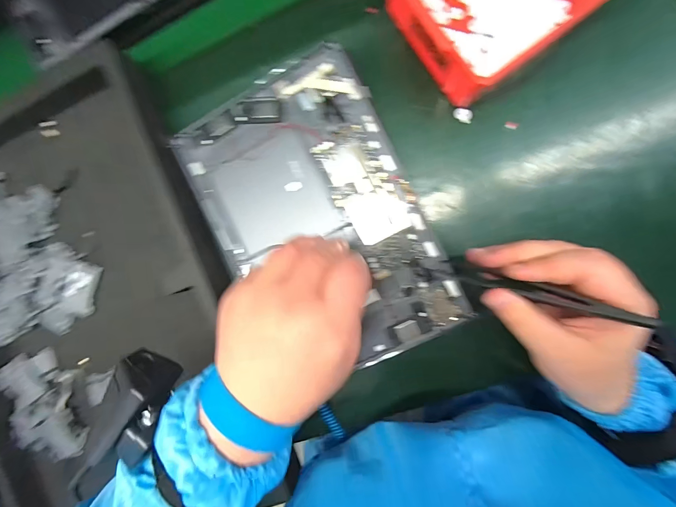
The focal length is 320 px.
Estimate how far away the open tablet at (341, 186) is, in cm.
27.7
